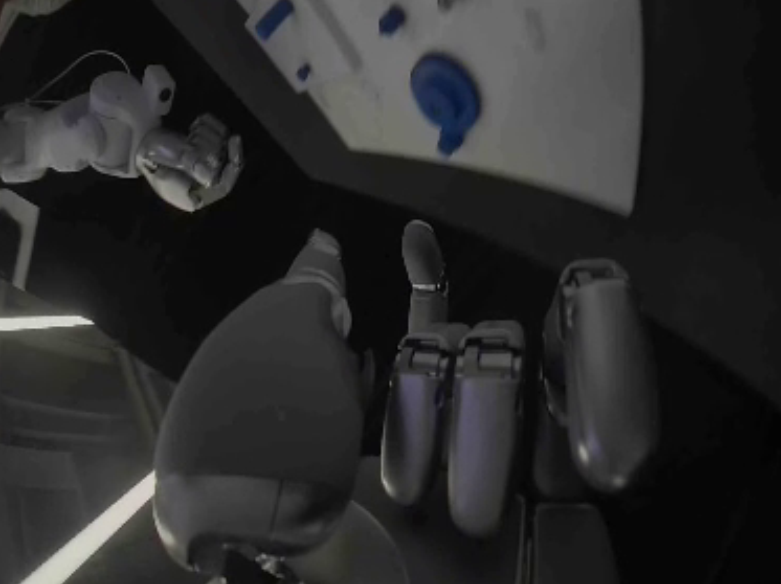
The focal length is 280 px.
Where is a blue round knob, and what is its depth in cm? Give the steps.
Location: (444, 95)
Edges: (427, 54), (464, 134)
Apparent span = √((464 − 427)² + (134 − 54)²) = 88 px
Physical span ≈ 5.8 cm
Distance from the camera = focal length × physical span / apparent span = 280 × 5.8 / 88 = 18.5 cm
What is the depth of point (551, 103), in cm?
14.5
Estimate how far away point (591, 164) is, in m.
0.15
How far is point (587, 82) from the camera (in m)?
0.12
